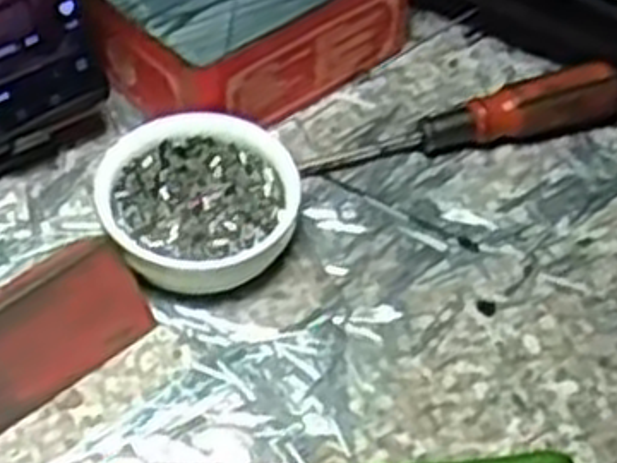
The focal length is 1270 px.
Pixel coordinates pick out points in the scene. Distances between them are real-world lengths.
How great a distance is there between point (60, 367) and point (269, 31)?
15.7 centimetres

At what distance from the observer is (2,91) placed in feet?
1.524

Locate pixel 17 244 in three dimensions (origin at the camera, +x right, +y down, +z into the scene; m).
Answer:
(-0.108, 0.005, 0.465)

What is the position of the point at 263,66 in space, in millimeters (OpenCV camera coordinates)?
(-18, -64, 490)

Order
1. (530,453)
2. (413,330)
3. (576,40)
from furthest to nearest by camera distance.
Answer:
(576,40) → (413,330) → (530,453)

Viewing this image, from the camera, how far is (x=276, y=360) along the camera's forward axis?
43.6 cm

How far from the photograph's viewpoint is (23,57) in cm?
46.5

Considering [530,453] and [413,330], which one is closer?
[530,453]

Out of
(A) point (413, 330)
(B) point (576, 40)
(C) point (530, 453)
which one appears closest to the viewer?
(C) point (530, 453)

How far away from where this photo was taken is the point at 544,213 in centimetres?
48.9

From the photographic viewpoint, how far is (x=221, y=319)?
0.447 metres

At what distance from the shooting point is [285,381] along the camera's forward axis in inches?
16.97

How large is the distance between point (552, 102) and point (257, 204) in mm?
129

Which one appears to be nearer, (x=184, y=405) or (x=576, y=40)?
(x=184, y=405)

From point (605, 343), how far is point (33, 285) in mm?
196

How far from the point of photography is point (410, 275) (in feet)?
1.534

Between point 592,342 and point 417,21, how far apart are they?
0.175m

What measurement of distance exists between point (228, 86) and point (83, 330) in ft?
0.376

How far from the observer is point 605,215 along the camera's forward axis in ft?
1.610

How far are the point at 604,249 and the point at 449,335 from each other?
7.3cm

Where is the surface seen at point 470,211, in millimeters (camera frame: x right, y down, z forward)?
(61, -8, 488)

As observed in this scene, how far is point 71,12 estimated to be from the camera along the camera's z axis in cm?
46.9

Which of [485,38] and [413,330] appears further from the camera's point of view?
[485,38]
